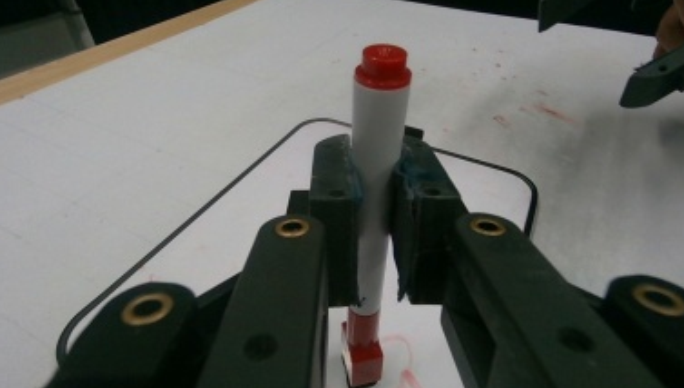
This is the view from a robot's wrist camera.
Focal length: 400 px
Operator: Pixel [365, 28] and pixel [245, 46]: distance?
A) 8.6 cm
B) 13.6 cm
Robot: B
Operator: How much distance separates the camera from pixel [73, 111]?
A) 15.7 cm
B) 30.1 cm
Robot: B
Operator: Estimate depth: pixel [106, 126].
A) 28.5 cm
B) 52.8 cm
Robot: A
Operator: Guess how far pixel [245, 46] is from the lens.
A) 40.2 cm
B) 81.4 cm
C) 164.7 cm
Robot: A
Operator: If you measured from the camera, would pixel [565, 2] or pixel [142, 60] be closer?
A) pixel [565, 2]
B) pixel [142, 60]
Robot: A
Operator: 90 cm — is pixel [365, 28] closer than that to the camera?
A) Yes
B) No
Robot: A
Operator: what is distance of pixel [503, 33] to the camera
A) 11.2 cm
B) 43.1 cm
C) 22.0 cm
D) 84.4 cm
Robot: B
Operator: Judging from the image, how far is pixel [142, 60] from pixel [503, 33]?
A) 24.1 cm
B) 37.5 cm
Robot: B
